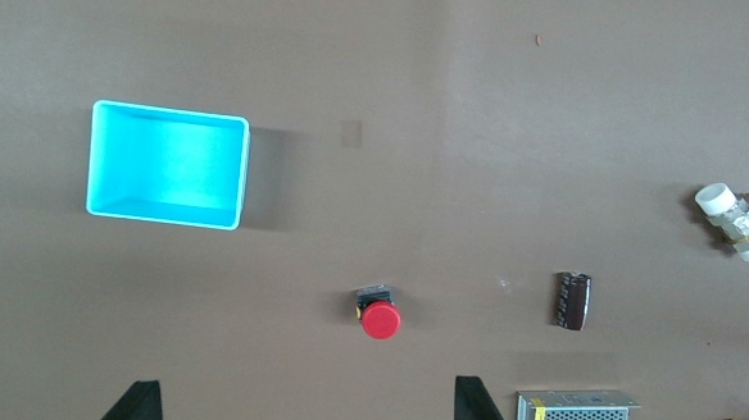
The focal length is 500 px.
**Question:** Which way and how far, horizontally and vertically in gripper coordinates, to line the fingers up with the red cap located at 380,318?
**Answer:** 4.7 centimetres right; 8.2 centimetres down

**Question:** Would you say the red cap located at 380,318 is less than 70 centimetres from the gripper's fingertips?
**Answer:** yes

